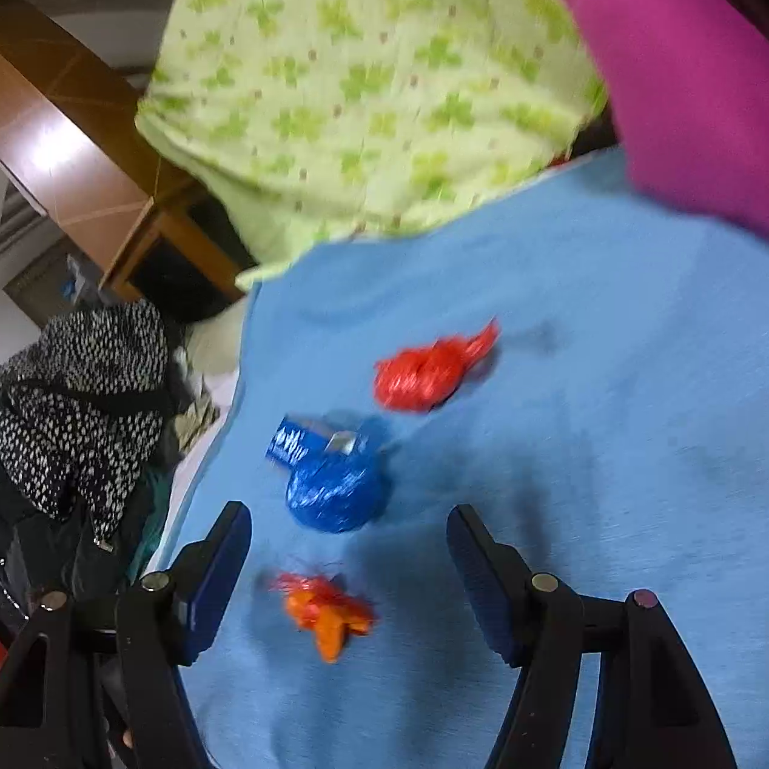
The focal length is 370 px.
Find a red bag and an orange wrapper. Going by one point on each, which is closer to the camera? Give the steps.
Red bag: pixel (425, 372), depth ≈ 28.6 cm
Orange wrapper: pixel (329, 615), depth ≈ 21.9 cm
Comparison: 21.9 < 28.6
Answer: orange wrapper
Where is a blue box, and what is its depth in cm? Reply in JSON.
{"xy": [295, 445], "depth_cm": 36.2}
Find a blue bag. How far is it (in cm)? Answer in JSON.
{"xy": [338, 490], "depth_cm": 24.5}
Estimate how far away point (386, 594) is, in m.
0.229
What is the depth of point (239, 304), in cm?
88.6
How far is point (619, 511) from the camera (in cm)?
15.5
